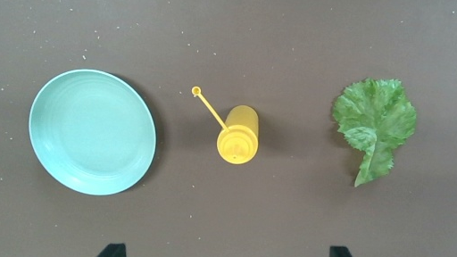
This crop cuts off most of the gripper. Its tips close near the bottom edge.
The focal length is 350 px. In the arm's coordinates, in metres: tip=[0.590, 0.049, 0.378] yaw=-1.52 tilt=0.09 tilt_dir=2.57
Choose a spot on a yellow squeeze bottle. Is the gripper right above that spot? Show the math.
Yellow squeeze bottle: pixel (236, 144)
Where the gripper would land: (253, 141)
Gap right in the image ≈ -0.018 m
Gap up in the image ≈ -0.002 m
Image right, in the arm's axes = (cos(yaw), sin(yaw)) = (cos(-1.52), sin(-1.52)) = (0.051, -0.999)
Image up, in the arm's axes = (-sin(yaw), cos(yaw)) = (0.999, 0.051)
Move = gap right × image right + gap up × image up = -0.018 × (0.051, -0.999) + (-0.002) × (0.999, 0.051) = (-0.003, 0.018) m
Target = tip + move = (0.590, 0.049) + (-0.003, 0.018) = (0.587, 0.067) m
Distance to move = √((-0.003)² + 0.018²) = 0.018 m
Lined up (within 0.02 m)? 0.018 < 0.02, so yes
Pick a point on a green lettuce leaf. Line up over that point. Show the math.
Green lettuce leaf: pixel (373, 112)
Where the gripper would land: (253, 141)
Gap right in the image ≈ 0.176 m
Gap up in the image ≈ 0.011 m
Image right, in the arm's axes = (cos(yaw), sin(yaw)) = (cos(-1.52), sin(-1.52)) = (0.051, -0.999)
Image up, in the arm's axes = (-sin(yaw), cos(yaw)) = (0.999, 0.051)
Move = gap right × image right + gap up × image up = 0.176 × (0.051, -0.999) + 0.011 × (0.999, 0.051) = (0.020, -0.175) m
Target = tip + move = (0.590, 0.049) + (0.020, -0.175) = (0.610, -0.126) m
Distance to move = √(0.020² + (-0.175)²) = 0.176 m
Lined up before the move (within 0.02 m)? 0.176 ≥ 0.02, so no
